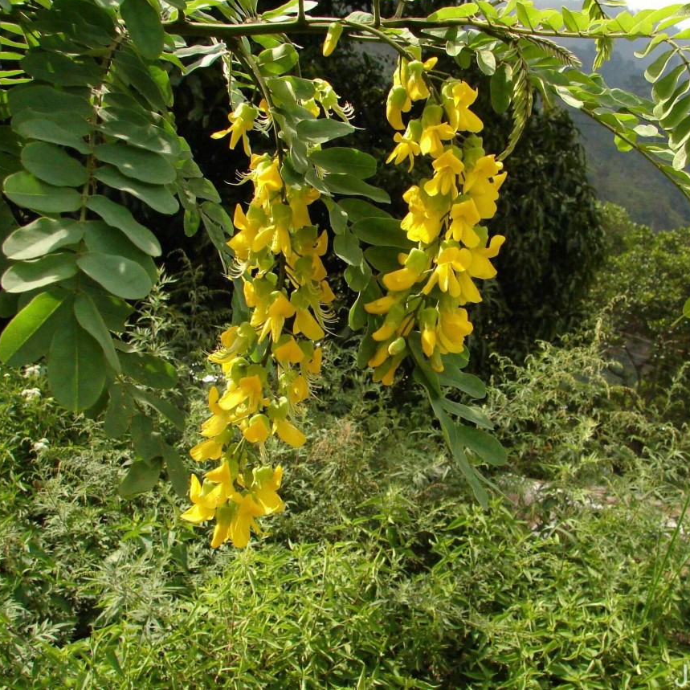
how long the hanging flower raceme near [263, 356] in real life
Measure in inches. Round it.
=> 8 inches
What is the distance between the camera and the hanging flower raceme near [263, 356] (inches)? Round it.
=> 15 inches
